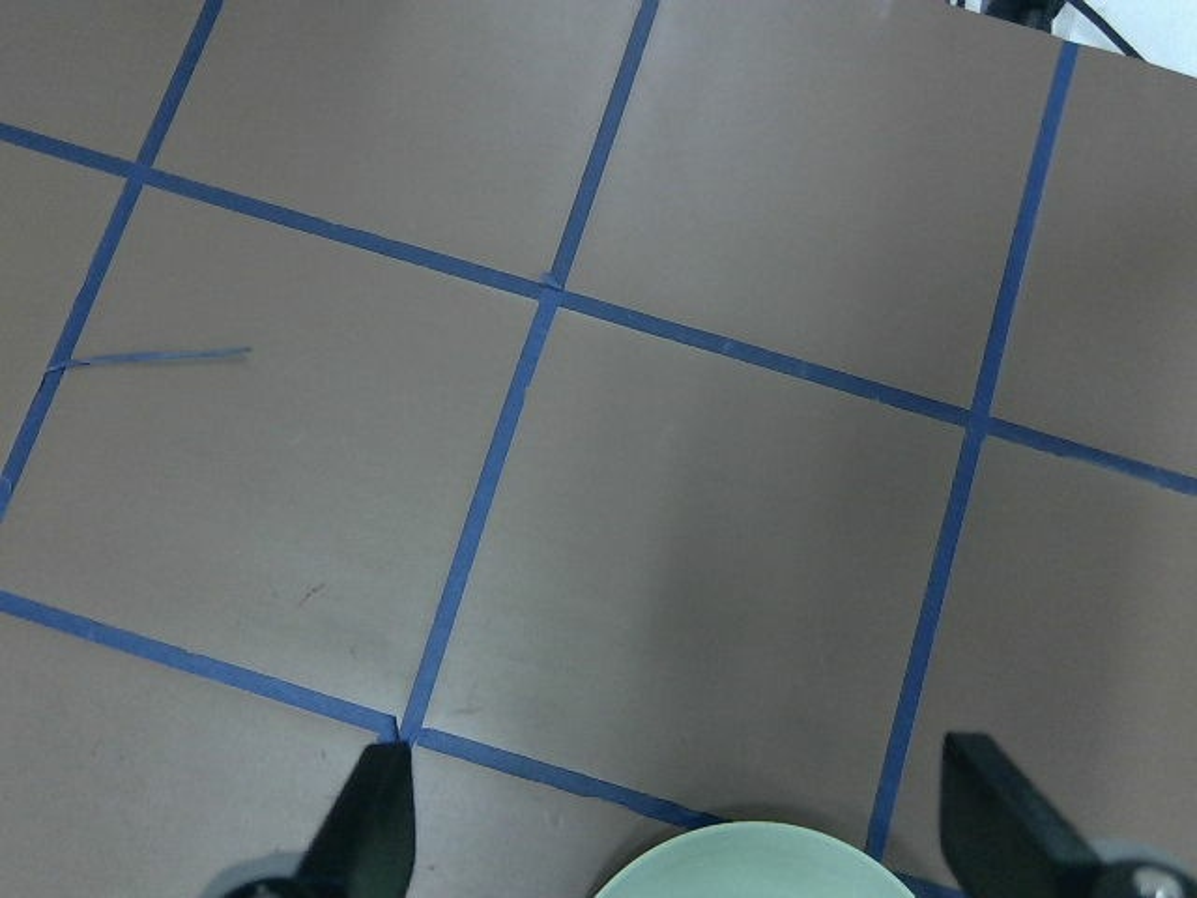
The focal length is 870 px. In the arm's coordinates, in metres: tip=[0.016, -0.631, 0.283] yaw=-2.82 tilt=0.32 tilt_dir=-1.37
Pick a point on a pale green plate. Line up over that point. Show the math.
Pale green plate: pixel (730, 859)
Where the gripper would land: (613, 680)
Gap right in the picture ≈ 0.054 m
Gap up in the picture ≈ -0.083 m
Picture right, in the arm's axes = (cos(yaw), sin(yaw)) = (cos(-2.82), sin(-2.82)) = (-0.949, -0.316)
Picture up, in the arm's axes = (-sin(yaw), cos(yaw)) = (0.316, -0.949)
Move = gap right · picture right + gap up · picture up = 0.054 · (-0.949, -0.316) + (-0.083) · (0.316, -0.949) = (-0.077, 0.062) m
Target = tip + move = (0.016, -0.631) + (-0.077, 0.062) = (-0.061, -0.569) m
Length of the move = √((-0.077)² + 0.062²) = 0.099 m
Lined up before the move (within 0.02 m)? 0.099 ≥ 0.02, so no
